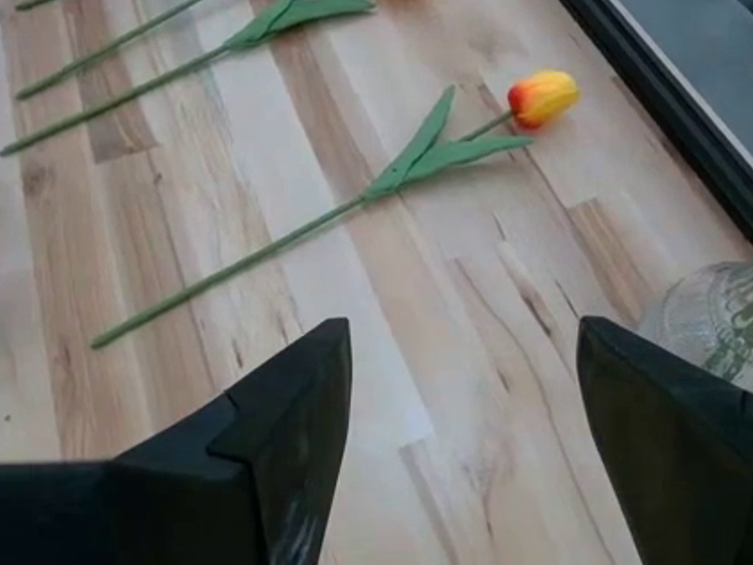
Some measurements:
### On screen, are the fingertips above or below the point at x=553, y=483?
above

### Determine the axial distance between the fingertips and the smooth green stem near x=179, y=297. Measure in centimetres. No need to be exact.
20 cm

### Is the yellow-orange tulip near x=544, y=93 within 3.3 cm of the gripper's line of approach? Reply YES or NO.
NO

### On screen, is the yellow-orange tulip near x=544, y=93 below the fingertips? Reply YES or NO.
NO

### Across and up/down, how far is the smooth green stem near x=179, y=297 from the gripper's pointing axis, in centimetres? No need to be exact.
left 14 cm, then down 8 cm

